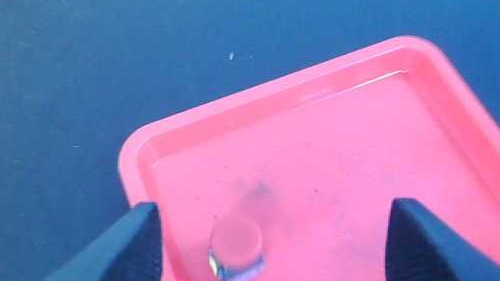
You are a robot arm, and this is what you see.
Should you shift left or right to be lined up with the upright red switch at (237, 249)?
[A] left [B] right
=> A
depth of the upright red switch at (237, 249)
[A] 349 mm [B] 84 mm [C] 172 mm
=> A
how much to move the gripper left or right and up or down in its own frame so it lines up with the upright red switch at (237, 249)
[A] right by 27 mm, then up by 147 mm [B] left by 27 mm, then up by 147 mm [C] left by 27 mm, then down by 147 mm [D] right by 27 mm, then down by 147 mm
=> C
